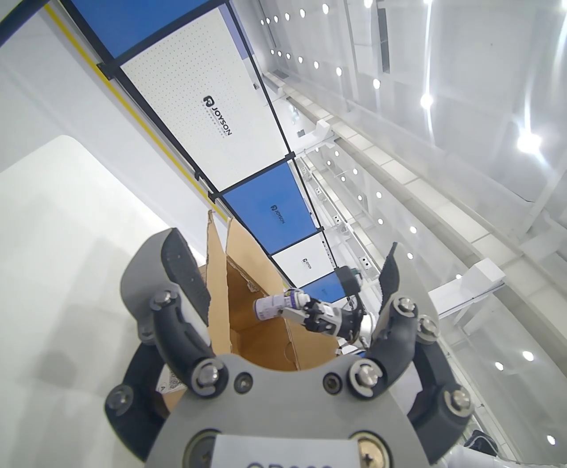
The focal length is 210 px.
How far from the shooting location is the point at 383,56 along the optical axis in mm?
4692

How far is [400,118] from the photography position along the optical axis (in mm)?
5154

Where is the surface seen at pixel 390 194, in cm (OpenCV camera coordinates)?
(292.7, -114.7, 605.3)

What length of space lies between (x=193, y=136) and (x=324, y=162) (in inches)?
266.36

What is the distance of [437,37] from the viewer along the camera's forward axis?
3.42 m

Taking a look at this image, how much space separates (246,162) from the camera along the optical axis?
2.50 meters

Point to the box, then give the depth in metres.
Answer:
[262, 340], 0.582 metres

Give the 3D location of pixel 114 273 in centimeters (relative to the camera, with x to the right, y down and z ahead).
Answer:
(-30.1, 6.8, 35.2)

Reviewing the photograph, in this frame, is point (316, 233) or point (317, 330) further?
point (316, 233)

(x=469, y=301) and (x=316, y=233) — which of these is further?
(x=469, y=301)

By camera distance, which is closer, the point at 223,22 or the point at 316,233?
the point at 223,22

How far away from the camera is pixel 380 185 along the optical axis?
20.628ft

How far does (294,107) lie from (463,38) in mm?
5936

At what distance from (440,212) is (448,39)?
335.0cm

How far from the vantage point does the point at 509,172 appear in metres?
3.49

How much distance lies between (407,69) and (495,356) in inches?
270.11

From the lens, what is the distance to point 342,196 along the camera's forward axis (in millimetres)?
7810

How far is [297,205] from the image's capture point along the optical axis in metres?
3.12
